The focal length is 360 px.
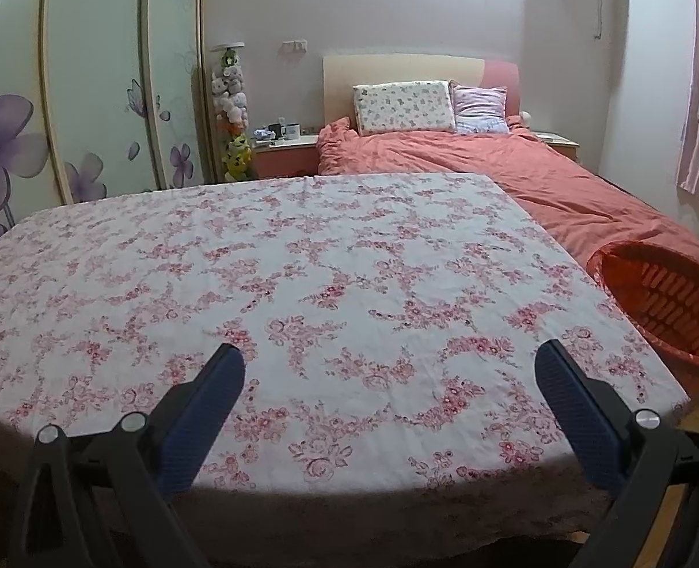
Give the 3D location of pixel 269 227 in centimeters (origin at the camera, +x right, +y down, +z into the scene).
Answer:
(-11.3, -7.8, 48.4)

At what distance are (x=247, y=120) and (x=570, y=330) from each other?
2.541 metres

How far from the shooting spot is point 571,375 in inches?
3.36

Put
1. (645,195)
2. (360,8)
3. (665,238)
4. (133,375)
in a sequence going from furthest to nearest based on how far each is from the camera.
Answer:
(645,195), (360,8), (665,238), (133,375)

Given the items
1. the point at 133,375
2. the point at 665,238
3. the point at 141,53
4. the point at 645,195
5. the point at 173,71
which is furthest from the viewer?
the point at 645,195

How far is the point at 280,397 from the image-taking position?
9.82 inches

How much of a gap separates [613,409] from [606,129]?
3.564 meters

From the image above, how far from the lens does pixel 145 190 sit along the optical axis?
1.525 metres

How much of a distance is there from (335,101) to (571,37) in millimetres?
2077

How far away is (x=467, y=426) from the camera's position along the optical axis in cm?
21.9

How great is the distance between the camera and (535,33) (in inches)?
77.38

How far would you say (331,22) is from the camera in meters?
1.950

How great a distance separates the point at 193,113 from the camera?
2025mm

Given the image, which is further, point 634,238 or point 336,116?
point 336,116

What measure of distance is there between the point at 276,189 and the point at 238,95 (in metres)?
1.895

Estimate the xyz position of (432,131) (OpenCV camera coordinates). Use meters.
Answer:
(0.529, -0.988, 2.106)

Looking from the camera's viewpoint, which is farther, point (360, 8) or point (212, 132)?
point (212, 132)

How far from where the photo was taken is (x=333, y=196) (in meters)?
0.567

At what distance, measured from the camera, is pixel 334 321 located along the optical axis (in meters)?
0.319

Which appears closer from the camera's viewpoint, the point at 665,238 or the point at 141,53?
the point at 665,238

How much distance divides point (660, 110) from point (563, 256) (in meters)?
2.846

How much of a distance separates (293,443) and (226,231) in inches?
13.64

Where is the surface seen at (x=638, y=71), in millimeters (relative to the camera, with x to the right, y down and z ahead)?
(2381, -1745, 1793)
